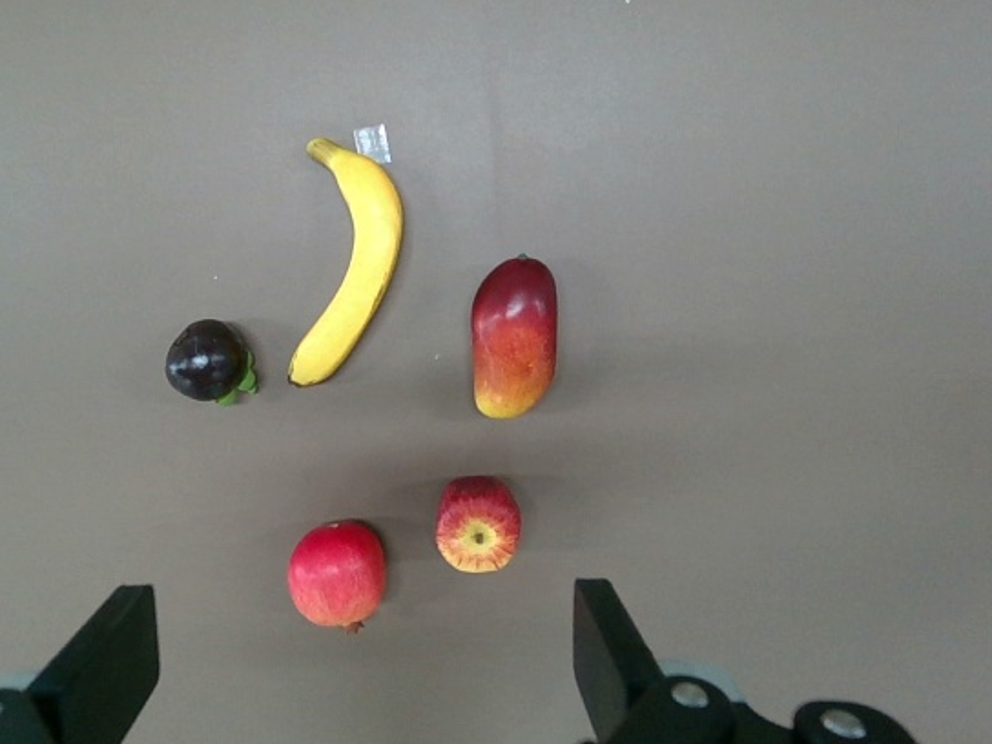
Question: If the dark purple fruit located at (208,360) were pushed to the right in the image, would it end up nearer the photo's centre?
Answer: Yes.

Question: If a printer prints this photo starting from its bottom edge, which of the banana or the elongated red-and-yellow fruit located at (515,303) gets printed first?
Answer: The elongated red-and-yellow fruit.

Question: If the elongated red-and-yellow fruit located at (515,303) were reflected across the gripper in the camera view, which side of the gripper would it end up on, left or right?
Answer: Left.

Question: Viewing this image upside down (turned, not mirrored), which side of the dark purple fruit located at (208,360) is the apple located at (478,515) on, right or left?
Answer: Left.

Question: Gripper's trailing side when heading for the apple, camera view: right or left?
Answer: Left.

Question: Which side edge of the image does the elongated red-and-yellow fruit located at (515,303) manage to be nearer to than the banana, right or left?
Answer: Right.

